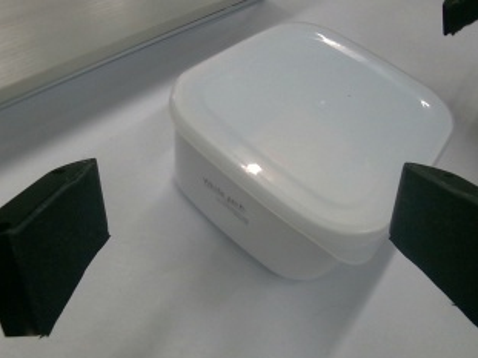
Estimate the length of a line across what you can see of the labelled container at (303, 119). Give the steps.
True size ≈ 12.6 cm
Edges: (234, 238), (353, 43)
Size in the image = √((353 − 234)² + (238 − 43)²) = 228 px
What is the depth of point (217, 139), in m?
0.141
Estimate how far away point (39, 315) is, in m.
0.069
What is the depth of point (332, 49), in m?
0.181
